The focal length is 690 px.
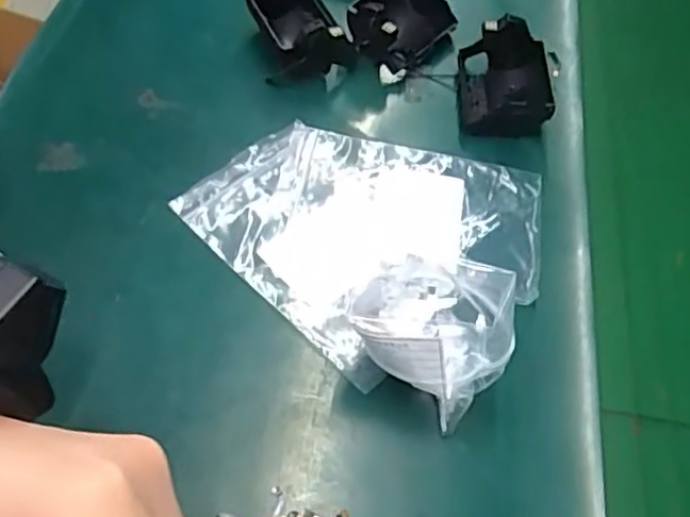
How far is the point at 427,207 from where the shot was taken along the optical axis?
39.2cm

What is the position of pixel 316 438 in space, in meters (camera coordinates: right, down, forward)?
(-0.013, 0.082, 0.315)

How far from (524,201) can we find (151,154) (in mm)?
221

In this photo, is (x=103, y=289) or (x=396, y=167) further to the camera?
(x=396, y=167)

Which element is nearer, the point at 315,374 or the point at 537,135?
the point at 315,374

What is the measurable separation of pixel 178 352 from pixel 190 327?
15 mm

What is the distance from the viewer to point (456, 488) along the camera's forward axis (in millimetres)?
308

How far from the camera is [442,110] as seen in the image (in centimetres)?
45.1

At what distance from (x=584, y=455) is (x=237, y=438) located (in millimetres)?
158

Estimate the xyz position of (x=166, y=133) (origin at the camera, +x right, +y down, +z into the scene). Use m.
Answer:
(-0.108, -0.075, 0.416)

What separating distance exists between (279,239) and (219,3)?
21.9 centimetres

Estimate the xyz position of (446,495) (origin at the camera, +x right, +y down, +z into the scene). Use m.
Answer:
(0.045, 0.105, 0.306)

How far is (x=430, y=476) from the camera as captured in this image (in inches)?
12.23

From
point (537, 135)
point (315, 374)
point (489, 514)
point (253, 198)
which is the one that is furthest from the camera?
point (537, 135)

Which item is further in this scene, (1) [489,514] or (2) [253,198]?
(2) [253,198]

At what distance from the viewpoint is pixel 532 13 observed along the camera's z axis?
0.498 meters

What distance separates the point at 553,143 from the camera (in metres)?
0.431

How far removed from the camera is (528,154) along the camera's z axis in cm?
42.9

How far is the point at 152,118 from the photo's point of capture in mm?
422

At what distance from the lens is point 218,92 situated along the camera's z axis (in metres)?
0.438

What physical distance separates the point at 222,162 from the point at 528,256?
18.2cm

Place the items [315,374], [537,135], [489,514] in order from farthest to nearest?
[537,135]
[315,374]
[489,514]

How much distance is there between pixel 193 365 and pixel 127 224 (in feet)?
0.312
